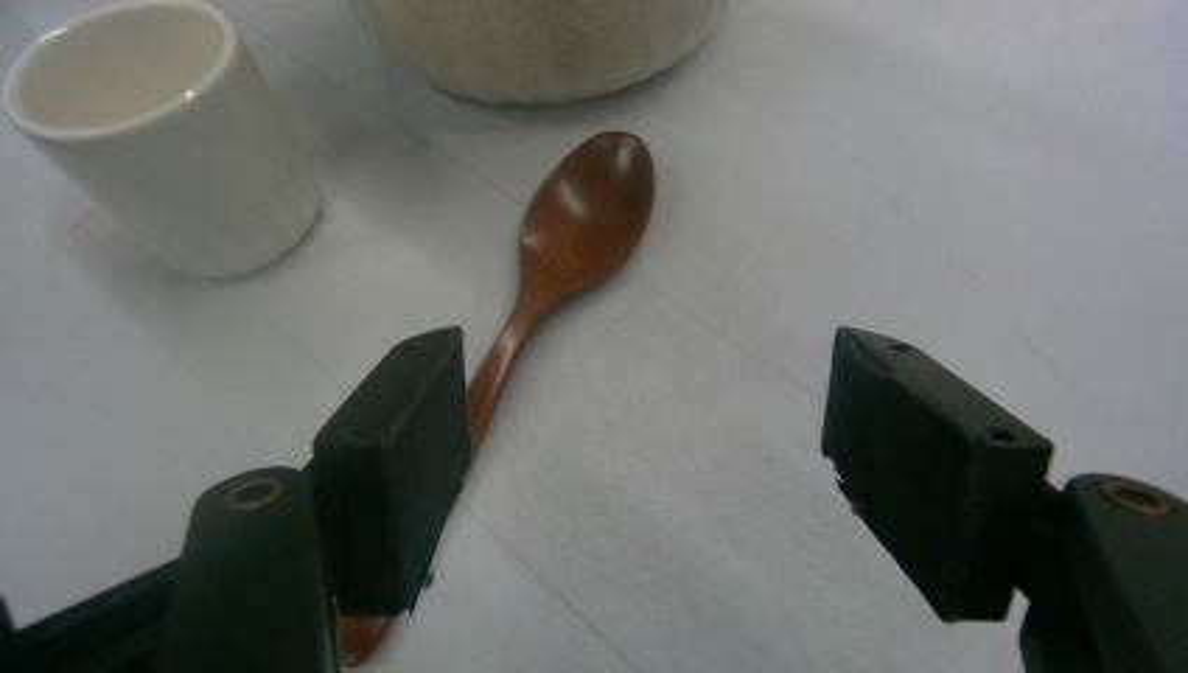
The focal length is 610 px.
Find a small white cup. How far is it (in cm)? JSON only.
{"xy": [138, 96], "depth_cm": 20.1}
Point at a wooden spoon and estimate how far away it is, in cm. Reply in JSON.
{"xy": [586, 214], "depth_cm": 20.8}
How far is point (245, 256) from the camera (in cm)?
20.7
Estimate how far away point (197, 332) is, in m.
0.207
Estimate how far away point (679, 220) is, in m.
0.223
